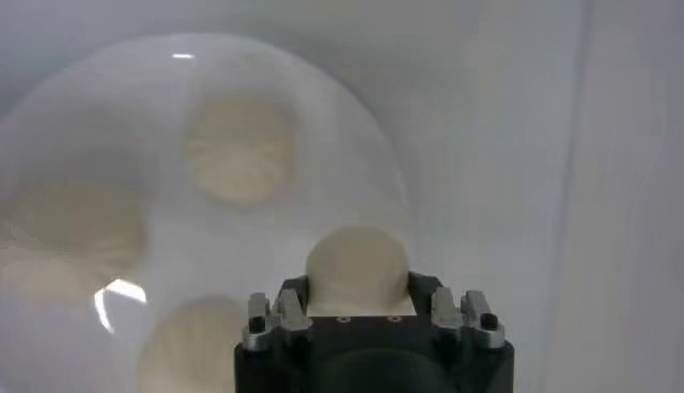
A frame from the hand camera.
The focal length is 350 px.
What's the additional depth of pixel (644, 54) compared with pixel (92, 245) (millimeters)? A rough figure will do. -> The camera's distance to pixel (644, 54) is greater than its distance to pixel (92, 245) by 110 millimetres.
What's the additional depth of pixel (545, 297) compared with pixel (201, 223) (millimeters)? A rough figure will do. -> The camera's distance to pixel (545, 297) is greater than its distance to pixel (201, 223) by 115 millimetres.
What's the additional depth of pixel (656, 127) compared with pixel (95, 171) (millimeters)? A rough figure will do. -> The camera's distance to pixel (656, 127) is greater than its distance to pixel (95, 171) by 100 millimetres.
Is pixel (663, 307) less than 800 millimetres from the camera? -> Yes
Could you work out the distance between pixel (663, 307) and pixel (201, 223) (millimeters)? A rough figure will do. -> The distance from pixel (663, 307) to pixel (201, 223) is 410 millimetres.
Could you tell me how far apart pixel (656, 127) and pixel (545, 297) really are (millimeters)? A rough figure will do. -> The Euclidean distance from pixel (656, 127) to pixel (545, 297) measures 196 millimetres.
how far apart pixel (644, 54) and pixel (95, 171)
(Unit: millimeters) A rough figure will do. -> The estimated distance from pixel (95, 171) to pixel (644, 54) is 494 millimetres.
